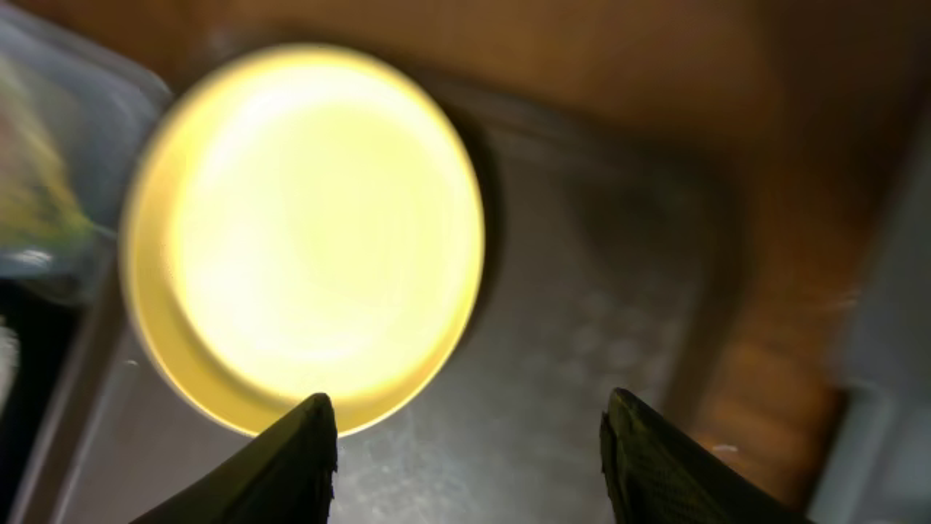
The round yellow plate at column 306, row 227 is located 7.0 in from the end effector's fingertips.
